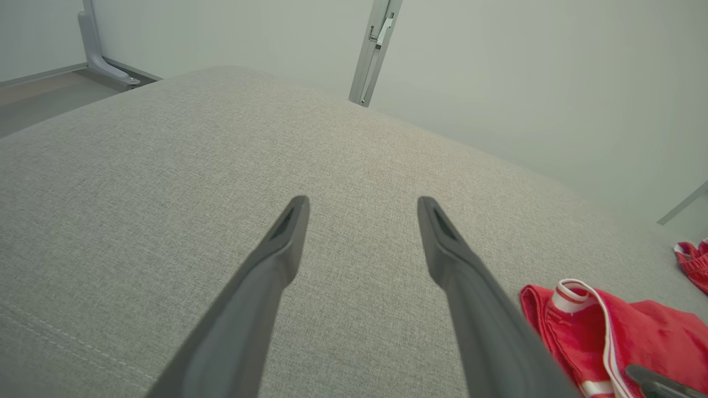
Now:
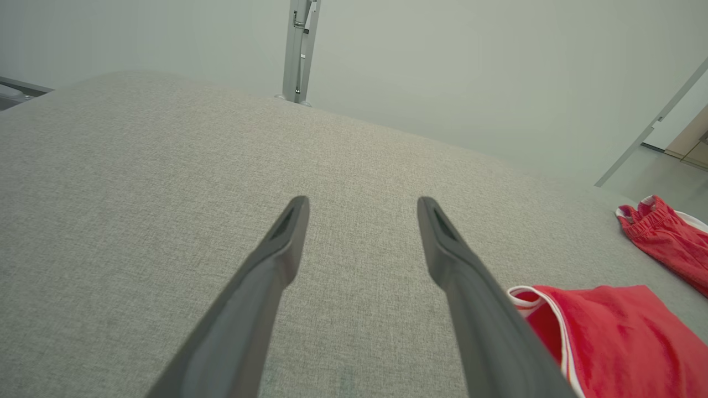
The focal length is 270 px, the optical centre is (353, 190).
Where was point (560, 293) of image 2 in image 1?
[606, 296]
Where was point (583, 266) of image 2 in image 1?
[634, 287]
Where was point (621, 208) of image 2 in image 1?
[681, 244]
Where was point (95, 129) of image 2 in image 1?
[216, 111]
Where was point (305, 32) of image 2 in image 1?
[377, 47]
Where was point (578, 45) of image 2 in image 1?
[649, 79]
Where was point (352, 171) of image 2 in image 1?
[419, 170]
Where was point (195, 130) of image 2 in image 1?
[291, 121]
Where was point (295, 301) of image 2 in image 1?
[374, 263]
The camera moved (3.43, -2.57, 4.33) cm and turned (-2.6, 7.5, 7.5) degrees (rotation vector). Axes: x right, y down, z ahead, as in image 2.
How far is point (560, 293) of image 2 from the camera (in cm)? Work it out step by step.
Match in image 1: (606, 296)
Lens distortion: too large to triangulate
Depth ≈ 18.2 cm
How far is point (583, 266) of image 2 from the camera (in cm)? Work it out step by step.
Match in image 1: (634, 287)
Lens distortion: too large to triangulate
Depth ≈ 27.3 cm
